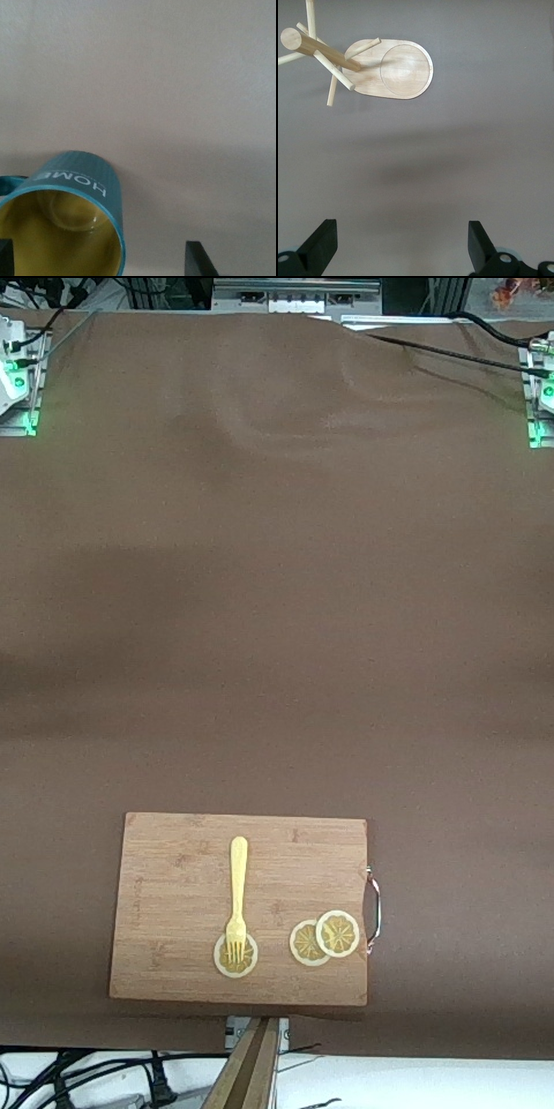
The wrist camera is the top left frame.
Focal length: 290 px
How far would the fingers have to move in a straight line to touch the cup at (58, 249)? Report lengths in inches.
3.0

